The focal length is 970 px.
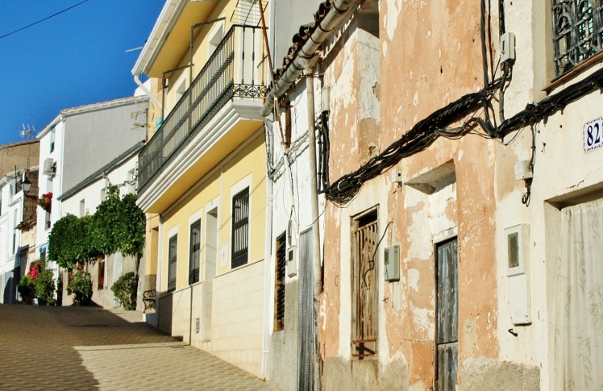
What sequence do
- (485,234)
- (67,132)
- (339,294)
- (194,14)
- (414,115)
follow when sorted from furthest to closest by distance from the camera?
(67,132)
(194,14)
(339,294)
(414,115)
(485,234)

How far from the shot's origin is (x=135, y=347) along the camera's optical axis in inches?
710

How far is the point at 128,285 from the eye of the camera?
27869 mm

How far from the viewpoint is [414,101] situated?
8590 mm

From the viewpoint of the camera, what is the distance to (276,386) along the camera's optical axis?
1302 centimetres

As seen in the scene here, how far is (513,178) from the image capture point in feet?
21.7

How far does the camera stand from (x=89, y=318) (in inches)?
976

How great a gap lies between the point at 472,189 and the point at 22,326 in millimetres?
15329

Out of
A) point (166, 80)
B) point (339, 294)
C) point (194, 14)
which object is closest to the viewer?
point (339, 294)

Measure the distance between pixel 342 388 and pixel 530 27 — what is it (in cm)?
491

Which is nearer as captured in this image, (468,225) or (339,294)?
(468,225)

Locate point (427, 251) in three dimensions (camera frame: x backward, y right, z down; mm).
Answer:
(-8631, 1126, 496)

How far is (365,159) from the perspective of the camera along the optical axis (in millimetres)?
10207

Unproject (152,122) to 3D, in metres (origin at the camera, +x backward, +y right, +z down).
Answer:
(-26.56, -4.06, -1.98)

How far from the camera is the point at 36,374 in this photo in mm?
13734

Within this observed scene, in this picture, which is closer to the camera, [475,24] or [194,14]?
[475,24]

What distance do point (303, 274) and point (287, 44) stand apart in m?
3.88

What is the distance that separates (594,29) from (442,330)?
3237mm

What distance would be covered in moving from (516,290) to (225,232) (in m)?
10.9

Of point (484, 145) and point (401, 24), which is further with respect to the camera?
point (401, 24)

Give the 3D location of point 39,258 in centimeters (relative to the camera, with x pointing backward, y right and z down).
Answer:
(-4439, -1195, 286)

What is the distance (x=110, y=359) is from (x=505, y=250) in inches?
421

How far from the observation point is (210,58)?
16133mm
